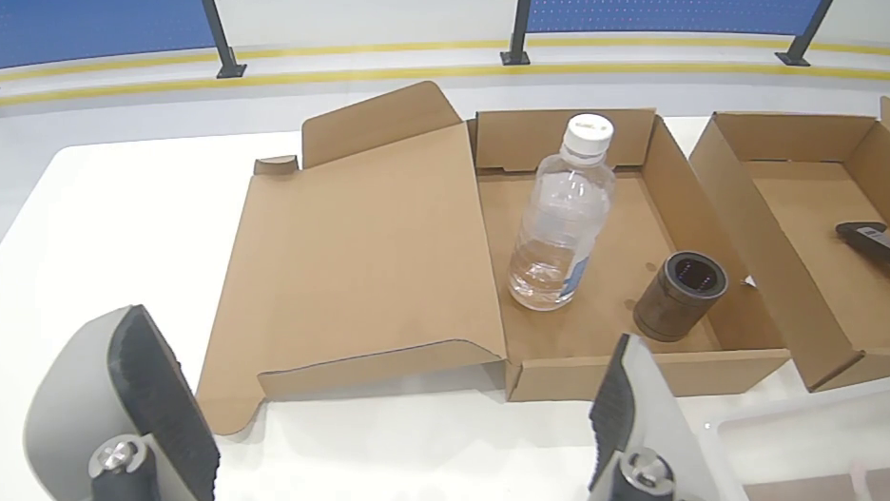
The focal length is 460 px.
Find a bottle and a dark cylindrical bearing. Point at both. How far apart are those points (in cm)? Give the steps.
Bottle: pixel (571, 197), depth: about 32.5 cm
Dark cylindrical bearing: pixel (689, 280), depth: about 38.4 cm
Gap across the image: about 13.9 cm
Depth gap = 38.4 - 32.5 = 5.9 cm
Total distance = sqrt(gap across the image^2 + depth gap^2) = sqrt(13.9^2 + 5.9^2) = 15.1 cm
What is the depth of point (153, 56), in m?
2.35
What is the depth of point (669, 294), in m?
0.37
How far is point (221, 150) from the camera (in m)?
0.61
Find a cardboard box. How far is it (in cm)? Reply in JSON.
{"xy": [779, 179], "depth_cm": 52.5}
